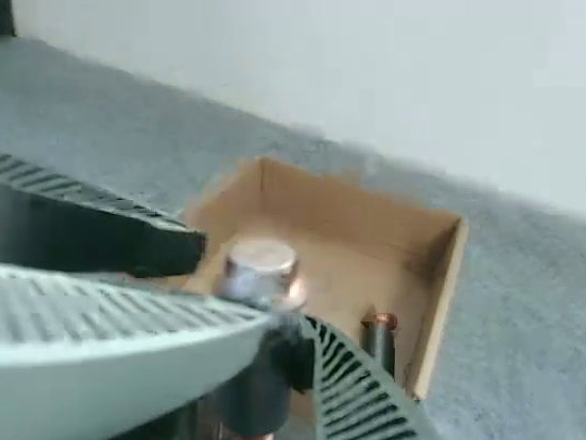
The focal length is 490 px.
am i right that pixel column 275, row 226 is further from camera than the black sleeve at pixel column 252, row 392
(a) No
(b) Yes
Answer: b
